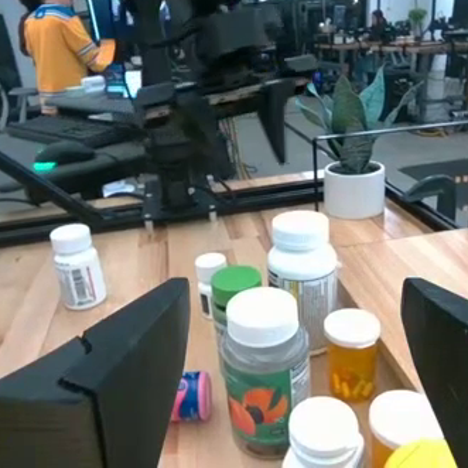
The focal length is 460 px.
Input: The bottle @ <78, 265>, length end to end? In millimeters, please.
Output: 101 millimeters
Input: Depth of the bottle @ <78, 265> from the viewer? In millimeters, please.
Output: 524 millimeters
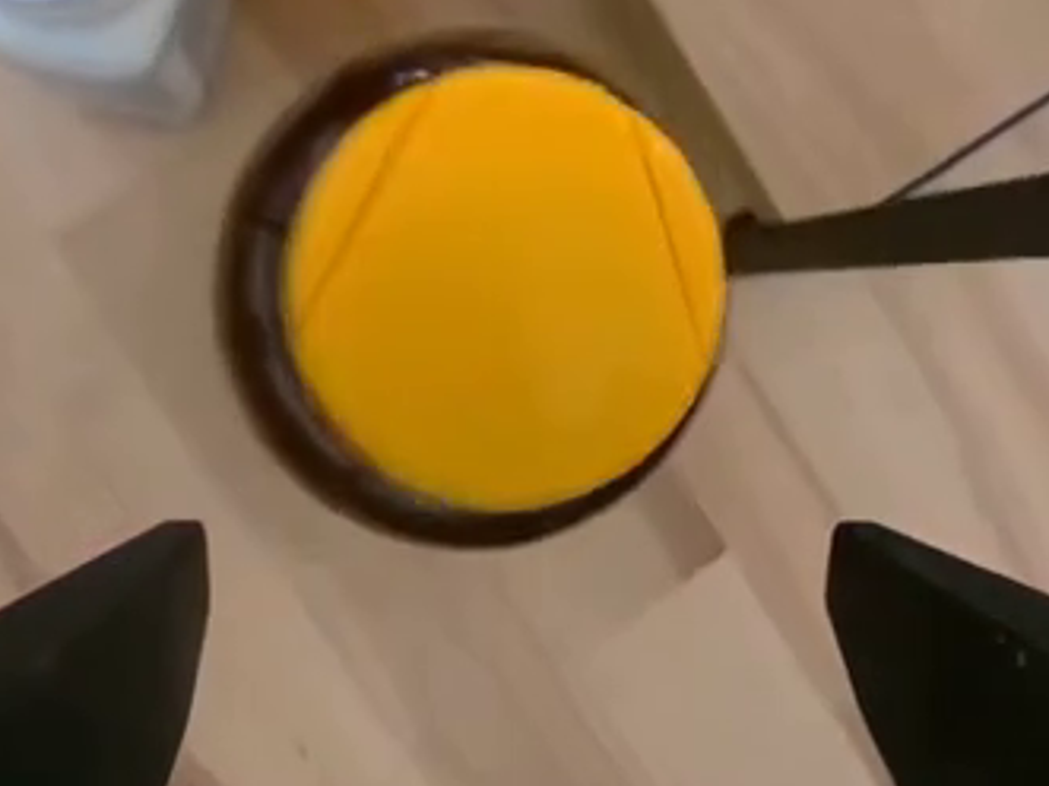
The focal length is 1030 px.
Input: Depth of the yellow cap @ <499, 245> from the viewer? In millimeters, please.
Output: 102 millimeters
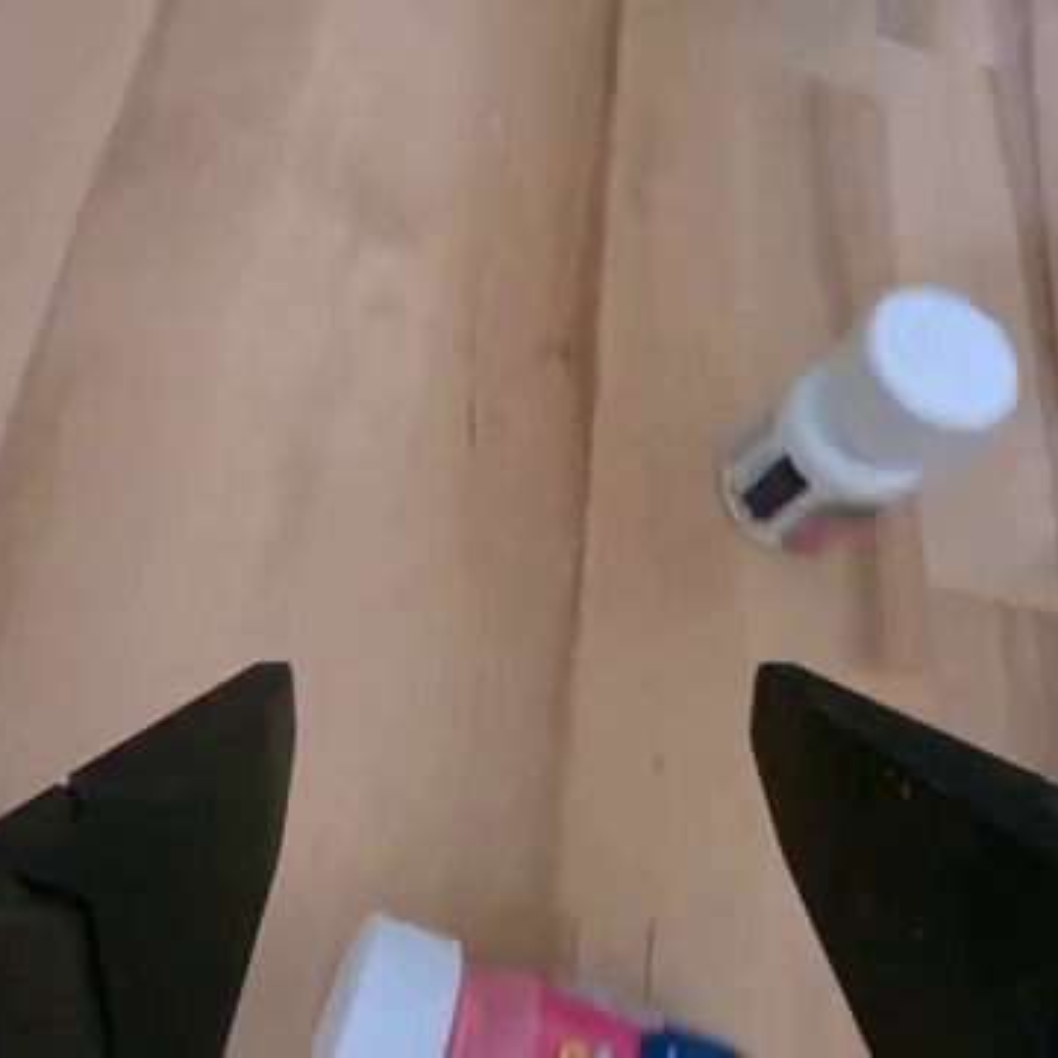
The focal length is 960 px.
Input: Depth of the smaller white bottle @ <900, 407> from the viewer? In millimeters, please.
Output: 185 millimeters
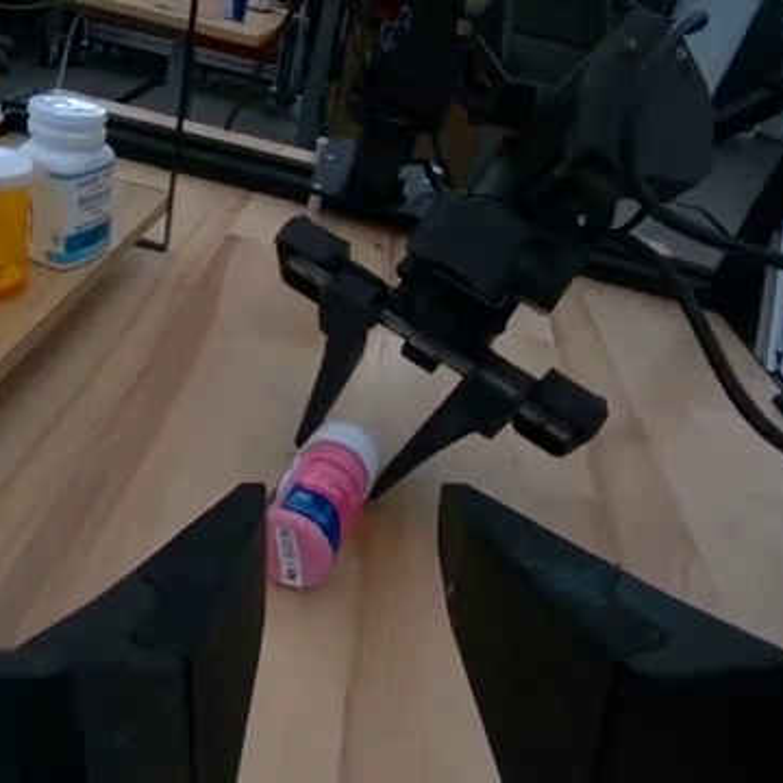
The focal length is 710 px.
Input: Depth of the small bottle @ <325, 488> from the viewer? In millimeters, please.
Output: 295 millimeters
